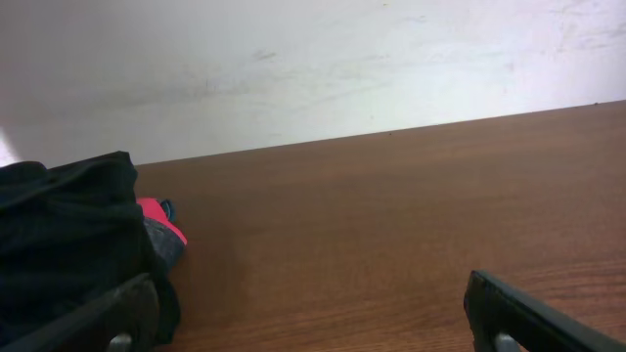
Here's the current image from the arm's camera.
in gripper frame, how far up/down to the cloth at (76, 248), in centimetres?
down by 7.7 centimetres
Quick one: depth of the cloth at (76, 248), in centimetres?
23.1 centimetres
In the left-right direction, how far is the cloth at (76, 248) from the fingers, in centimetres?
left by 17.4 centimetres
